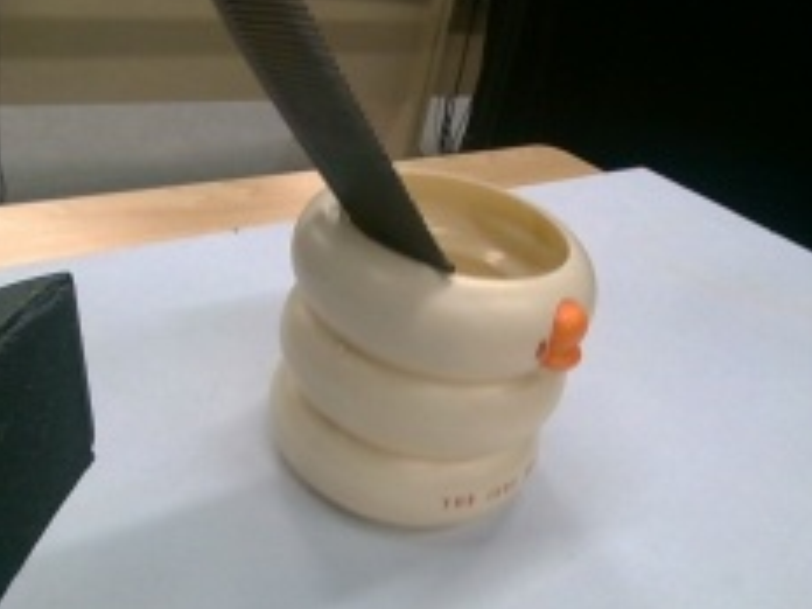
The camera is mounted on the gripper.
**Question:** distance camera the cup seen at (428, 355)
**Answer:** It's about 22.3 centimeters away.

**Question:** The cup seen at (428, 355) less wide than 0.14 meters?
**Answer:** Yep

